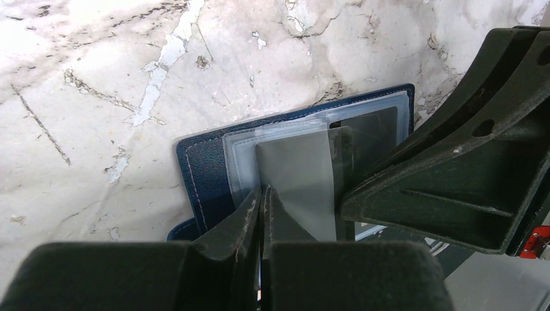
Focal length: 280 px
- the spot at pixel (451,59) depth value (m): 0.21
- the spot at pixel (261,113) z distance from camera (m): 0.14
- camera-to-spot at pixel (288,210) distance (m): 0.16
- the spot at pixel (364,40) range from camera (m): 0.17
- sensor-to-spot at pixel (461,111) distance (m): 0.14
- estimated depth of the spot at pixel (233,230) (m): 0.09
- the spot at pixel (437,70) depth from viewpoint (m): 0.21
